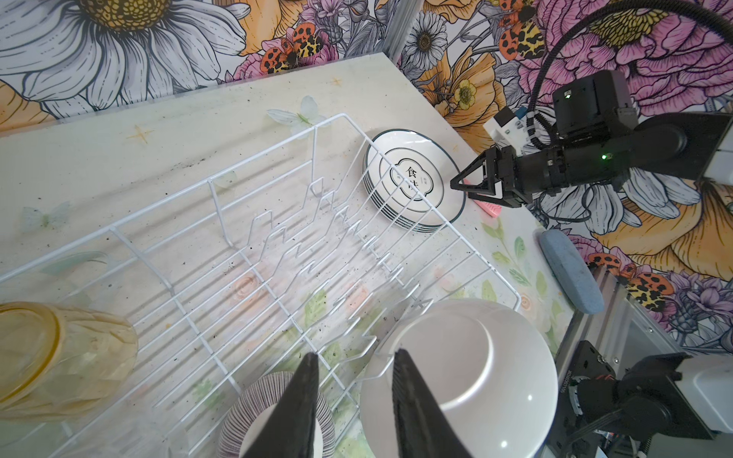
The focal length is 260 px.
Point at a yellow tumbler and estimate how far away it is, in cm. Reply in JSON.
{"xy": [59, 357], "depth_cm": 17.6}
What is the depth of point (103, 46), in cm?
34.2
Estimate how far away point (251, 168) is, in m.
0.41
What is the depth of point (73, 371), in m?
0.19
